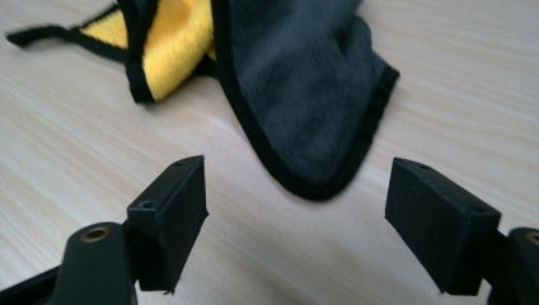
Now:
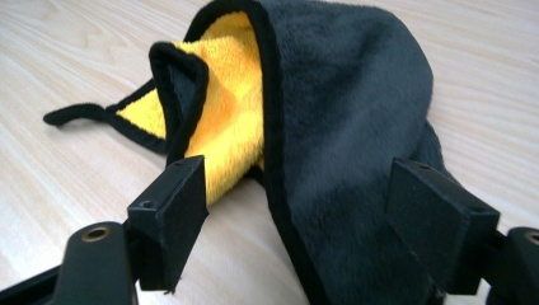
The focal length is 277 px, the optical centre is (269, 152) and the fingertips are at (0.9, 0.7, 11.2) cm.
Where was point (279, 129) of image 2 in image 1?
[226, 13]
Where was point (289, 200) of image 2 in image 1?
[238, 77]
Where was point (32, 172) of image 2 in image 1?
[1, 84]
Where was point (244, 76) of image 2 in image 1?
out of view
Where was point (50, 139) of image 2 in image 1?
[15, 58]
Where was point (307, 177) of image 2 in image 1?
[254, 60]
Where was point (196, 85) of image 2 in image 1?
out of view
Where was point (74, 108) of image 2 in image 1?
[36, 30]
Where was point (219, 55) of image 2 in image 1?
out of view
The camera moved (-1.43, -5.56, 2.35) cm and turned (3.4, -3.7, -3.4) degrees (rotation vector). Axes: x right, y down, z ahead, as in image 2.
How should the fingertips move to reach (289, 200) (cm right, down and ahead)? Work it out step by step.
Same point in image 1: (238, 77)
Lens distortion: small
With the camera's turn undone = (238, 77) rotated by (-3.4, 3.7, 3.4) degrees = (260, 94)
Shift in y = 94 - 200 = -106 px
Pixels from centre = 94 - 152 = -58 px
Depth = (focal length * move down - pixels from centre * move ahead) / shift = (277 * (-5.56) - (-58) * 2.35) / (-106) = (-1540.12 - (-136.3)) / (-106) = -1403.82 / (-106) = 13.2 cm
Right of the camera = (x - centre x) * depth / focal length = (289 - 269) * 13.2 / 277 = 1.0 cm
Down from the camera = (y - centre y) * depth / focal length = (200 - 152) * 13.2 / 277 = 2.3 cm
From the fingertips = (right, down, depth) - fingertips = (1.0, 2.3, 13.2) - (0.9, 0.7, 11.2) = (0.1, 1.6, 2.0) cm
Would the fingertips close on that exact spot? no
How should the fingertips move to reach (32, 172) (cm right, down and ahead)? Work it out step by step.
Same point in image 1: (1, 84)
Lens distortion: small
With the camera's turn undone = (1, 84) rotated by (-3.4, 3.7, 3.4) degrees = (41, 90)
Shift in y = 90 - 172 = -82 px
Pixels from centre = 90 - 152 = -62 px
Depth = (focal length * move down - pixels from centre * move ahead) / shift = (277 * (-5.56) - (-62) * 2.35) / (-82) = (-1540.12 - (-145.7)) / (-82) = -1394.42 / (-82) = 17.0 cm
Right of the camera ~ -14.7 cm
Down from the camera ~ 1.2 cm
From the fingertips = (right, down, depth) - fingertips = (-14.7, 1.2, 17.0) - (0.9, 0.7, 11.2) = (-15.6, 0.5, 5.8) cm
Would the fingertips close on that exact spot? no
